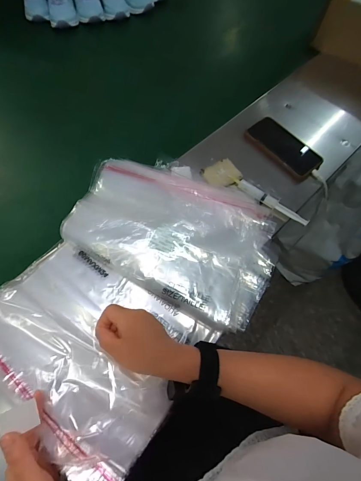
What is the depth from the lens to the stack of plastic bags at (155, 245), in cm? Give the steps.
Opposite edges: (92, 183), (266, 285)
True size across the view ~ 33.6 cm
Apparent size = sqrt((266 - 92)**2 + (285 - 183)**2) = 202 px
Focal length ~ 280 px
Distance from the camera = focal length * true size / apparent size = 280 * 33.6 / 202 = 46.6 cm
